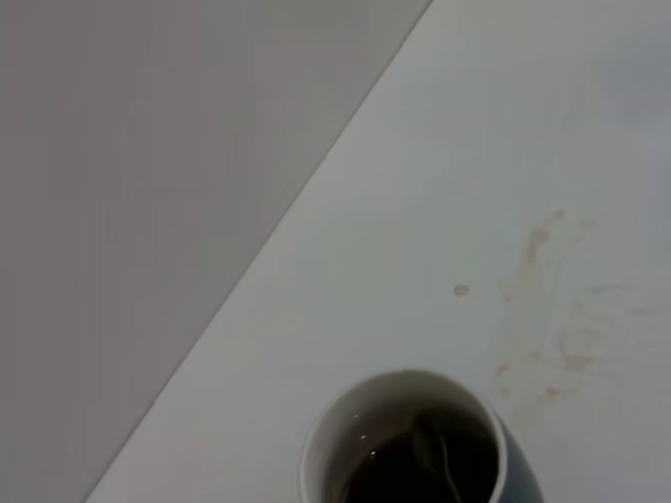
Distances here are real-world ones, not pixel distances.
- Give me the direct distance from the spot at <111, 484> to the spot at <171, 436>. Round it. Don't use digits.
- Four centimetres.
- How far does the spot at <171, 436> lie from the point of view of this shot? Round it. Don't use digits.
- Forty centimetres.
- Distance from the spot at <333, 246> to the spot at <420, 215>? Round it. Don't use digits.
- Seven centimetres.
